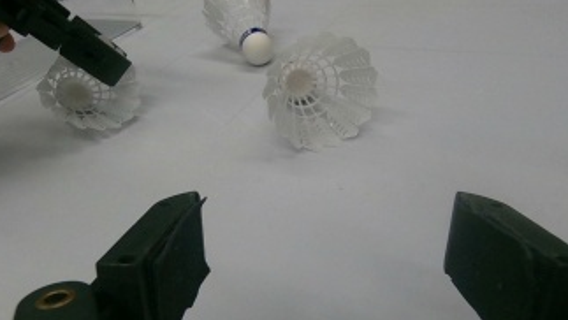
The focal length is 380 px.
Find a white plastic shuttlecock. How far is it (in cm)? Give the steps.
Position in the image: (319, 94)
Edges: (269, 115), (371, 68)
Span in pixels = sqrt((371 - 269)^2 + (115 - 68)^2) = 112 px
Physical span ≈ 6.3 cm
Depth = focal length * physical span / span in pixels = 380 * 6.3 / 112 = 21.4 cm
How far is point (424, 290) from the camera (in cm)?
14.6
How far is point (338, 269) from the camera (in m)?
0.159
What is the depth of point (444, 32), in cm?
32.0
